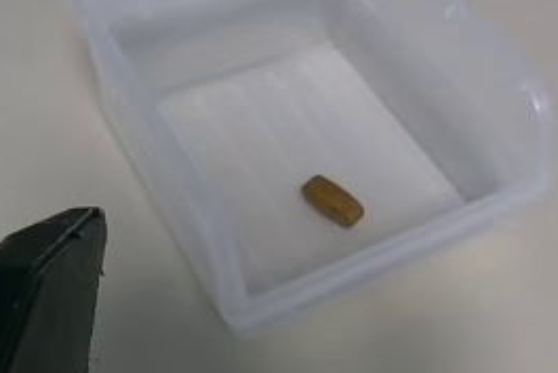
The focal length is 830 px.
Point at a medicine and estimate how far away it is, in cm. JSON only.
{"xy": [321, 190], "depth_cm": 22.9}
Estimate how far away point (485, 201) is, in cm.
23.1
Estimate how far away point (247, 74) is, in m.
0.265
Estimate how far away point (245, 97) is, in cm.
25.7
